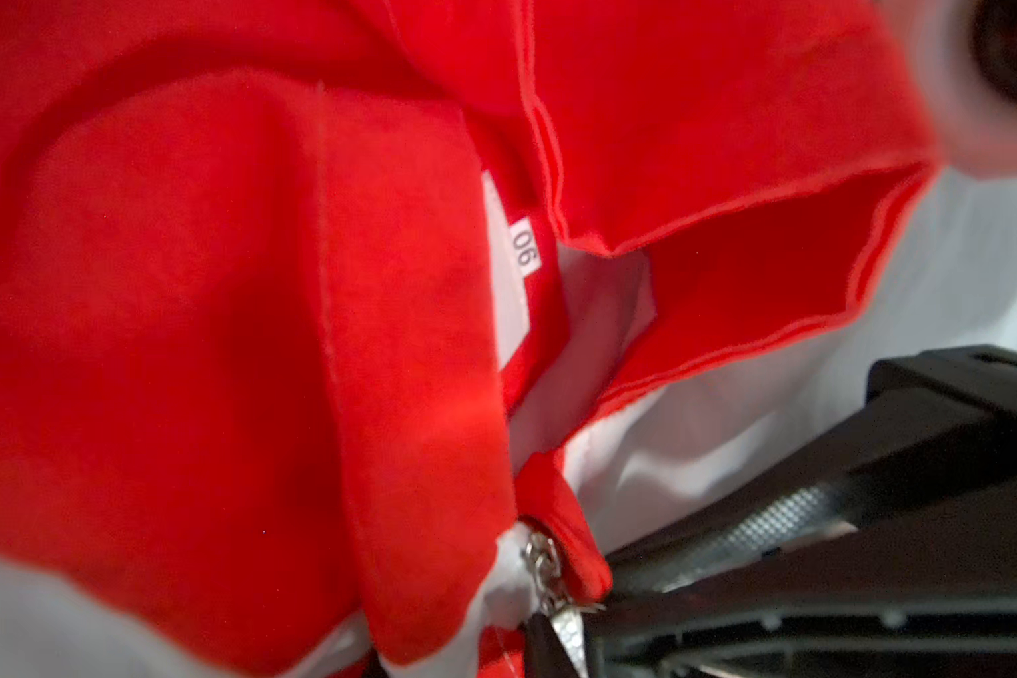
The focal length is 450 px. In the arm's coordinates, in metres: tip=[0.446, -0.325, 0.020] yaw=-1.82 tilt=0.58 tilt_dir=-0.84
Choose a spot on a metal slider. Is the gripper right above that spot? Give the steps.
Metal slider: at (543, 570)
Spot straight below the gripper: (477, 640)
Offset right in the image ≈ 0.011 m
Offset up in the image ≈ 0.015 m
Image right, in the arm's axes = (cos(yaw), sin(yaw)) = (cos(-1.82), sin(-1.82)) = (-0.247, -0.969)
Image up, in the arm's axes = (-sin(yaw), cos(yaw)) = (0.969, -0.247)
Move = offset right × image right + offset up × image up = 0.011 × (-0.247, -0.969) + 0.015 × (0.969, -0.247) = (0.012, -0.014) m
New position = tip + move = (0.446, -0.325) + (0.012, -0.014) = (0.458, -0.339) m
Distance to move = √(0.012² + (-0.014)²) = 0.018 m
Lined up (within 0.02 m)? 0.018 < 0.02, so yes
